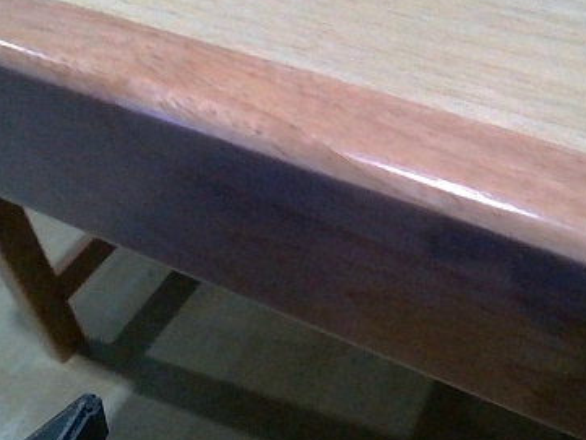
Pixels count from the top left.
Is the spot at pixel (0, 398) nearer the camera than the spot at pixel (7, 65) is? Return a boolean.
false
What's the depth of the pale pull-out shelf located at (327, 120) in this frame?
Maybe 103 millimetres.
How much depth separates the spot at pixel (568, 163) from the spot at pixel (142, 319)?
Depth difference is 817 millimetres.
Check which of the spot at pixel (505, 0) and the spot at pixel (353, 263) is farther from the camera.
The spot at pixel (505, 0), I'd say.
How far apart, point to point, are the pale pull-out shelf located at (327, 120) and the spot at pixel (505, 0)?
They're about 91 millimetres apart.
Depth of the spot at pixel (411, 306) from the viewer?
Estimated at 110 millimetres.
